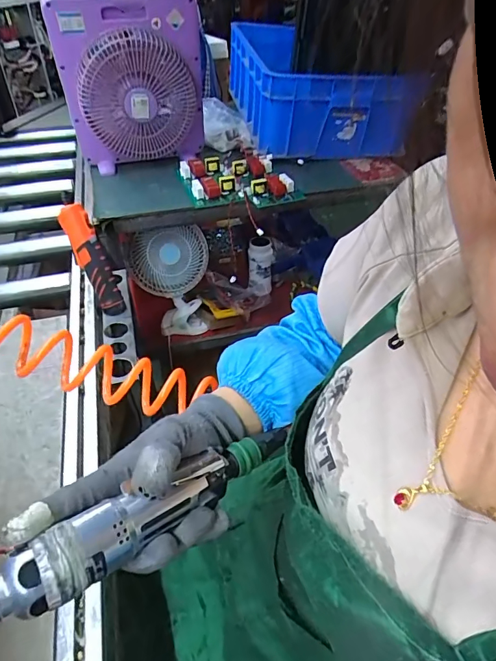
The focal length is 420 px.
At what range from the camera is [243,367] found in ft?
1.266

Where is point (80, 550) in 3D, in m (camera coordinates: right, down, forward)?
(-0.098, 0.128, 0.242)

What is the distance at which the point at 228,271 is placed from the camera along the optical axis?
1.408 meters

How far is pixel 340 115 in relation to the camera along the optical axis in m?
1.025

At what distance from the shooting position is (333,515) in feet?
0.879

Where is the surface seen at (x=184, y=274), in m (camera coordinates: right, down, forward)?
(-0.167, -0.145, 1.089)

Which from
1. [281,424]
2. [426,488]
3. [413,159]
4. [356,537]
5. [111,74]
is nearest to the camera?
[426,488]

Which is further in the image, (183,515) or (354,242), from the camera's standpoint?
(354,242)

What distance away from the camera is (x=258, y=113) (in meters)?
1.078

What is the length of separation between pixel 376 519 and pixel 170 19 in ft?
3.429

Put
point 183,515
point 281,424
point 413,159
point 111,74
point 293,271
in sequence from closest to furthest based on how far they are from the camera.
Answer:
point 183,515
point 281,424
point 111,74
point 413,159
point 293,271

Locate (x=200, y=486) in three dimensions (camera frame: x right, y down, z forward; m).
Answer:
(-0.034, 0.112, 0.299)

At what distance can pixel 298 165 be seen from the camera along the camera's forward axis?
1061 mm

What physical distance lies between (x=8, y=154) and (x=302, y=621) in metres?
1.348

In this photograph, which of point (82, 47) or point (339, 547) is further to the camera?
point (82, 47)

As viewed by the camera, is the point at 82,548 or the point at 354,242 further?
the point at 354,242

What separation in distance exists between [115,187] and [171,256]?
0.206 metres

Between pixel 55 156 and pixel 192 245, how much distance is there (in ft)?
1.745

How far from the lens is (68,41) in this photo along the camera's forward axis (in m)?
0.858

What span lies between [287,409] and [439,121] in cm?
105.3

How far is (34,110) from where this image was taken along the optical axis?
133.5 centimetres

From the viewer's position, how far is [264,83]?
0.978 m

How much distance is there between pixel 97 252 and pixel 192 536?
21.39 inches
